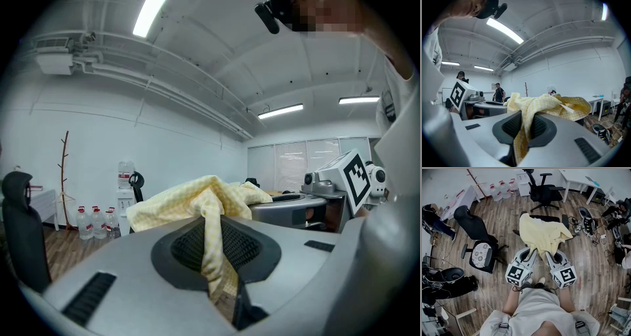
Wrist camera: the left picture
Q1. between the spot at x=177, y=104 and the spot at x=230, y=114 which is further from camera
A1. the spot at x=230, y=114

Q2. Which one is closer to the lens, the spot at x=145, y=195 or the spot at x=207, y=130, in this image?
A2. the spot at x=145, y=195

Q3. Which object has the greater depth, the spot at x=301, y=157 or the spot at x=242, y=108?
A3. the spot at x=242, y=108

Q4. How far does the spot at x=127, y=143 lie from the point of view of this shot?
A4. 4.8 ft

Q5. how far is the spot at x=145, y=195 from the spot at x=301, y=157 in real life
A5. 13.6 ft

